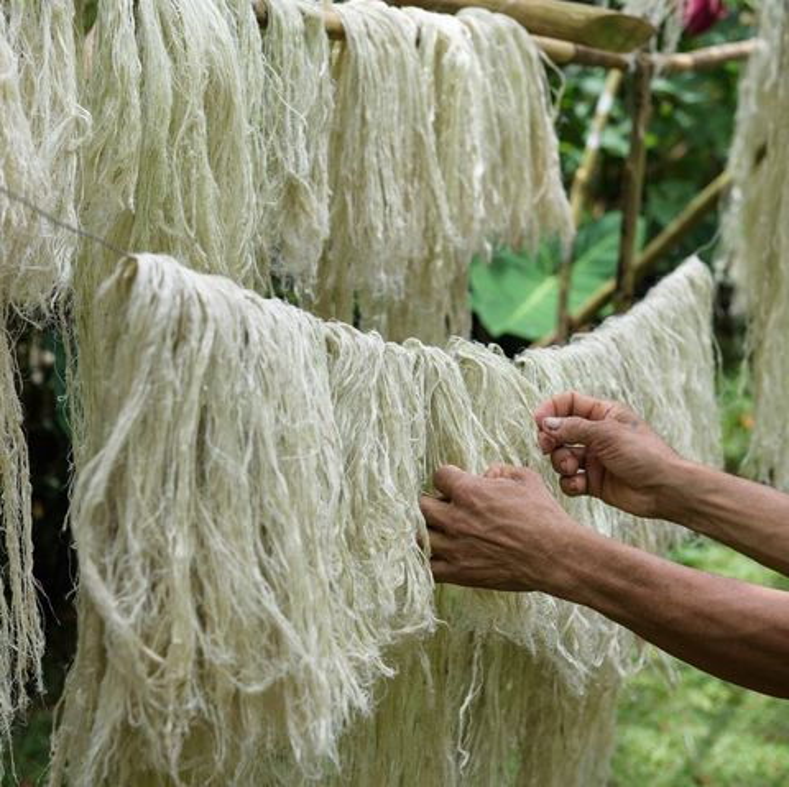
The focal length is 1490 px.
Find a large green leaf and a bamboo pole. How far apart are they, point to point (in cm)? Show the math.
Large green leaf: at (538, 280), depth ≈ 357.8 cm
Bamboo pole: at (582, 191), depth ≈ 301.5 cm
Gap in the image plane ≈ 14.1 cm
Depth gap = 357.8 - 301.5 = 56.3 cm
Distance = sqrt(gap in the image plane^2 + depth gap^2) = sqrt(14.1^2 + 56.3^2) = 58.0 cm
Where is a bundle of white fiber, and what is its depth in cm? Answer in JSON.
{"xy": [516, 135], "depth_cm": 221.2}
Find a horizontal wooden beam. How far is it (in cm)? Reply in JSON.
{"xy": [653, 252], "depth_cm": 309.3}
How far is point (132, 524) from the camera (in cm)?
158.2
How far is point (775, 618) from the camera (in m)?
1.75
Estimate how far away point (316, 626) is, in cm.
164.2
